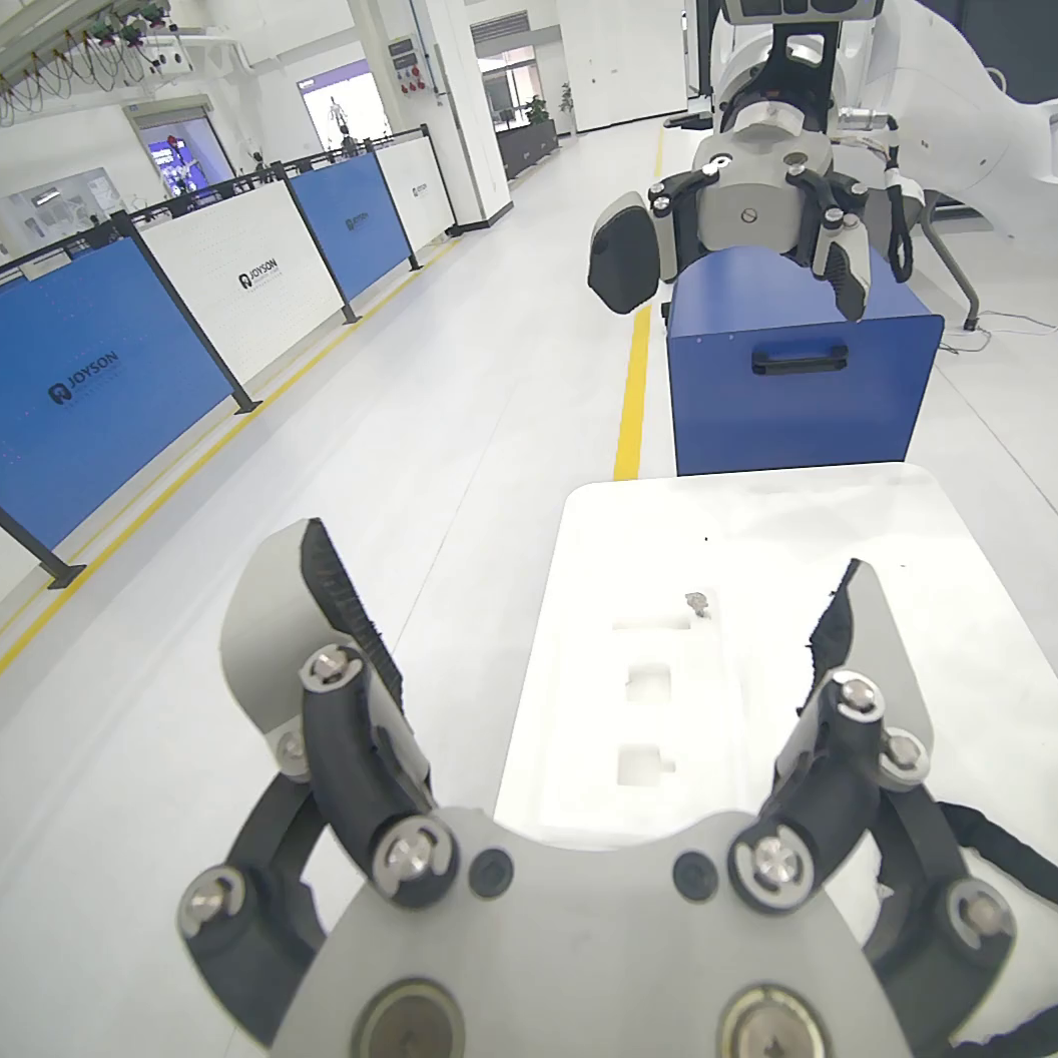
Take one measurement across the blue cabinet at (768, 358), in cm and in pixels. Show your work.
True span ≈ 40.7 cm
Endpoints: (668, 365), (938, 347)
Span in pixels = √((938 - 668)² + (365 - 347)²) = 271 px
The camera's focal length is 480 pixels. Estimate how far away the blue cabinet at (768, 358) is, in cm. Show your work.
Depth = focal length · true span / span in pixels = 480 · 40.7 / 271 = 72.1 cm
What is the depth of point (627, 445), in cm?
200.9
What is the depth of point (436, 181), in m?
5.205
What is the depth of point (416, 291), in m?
4.262
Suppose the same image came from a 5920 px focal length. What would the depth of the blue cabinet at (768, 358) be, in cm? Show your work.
Depth = focal length · true span / span in pixels = 5920 · 40.7 / 271 = 889.1 cm
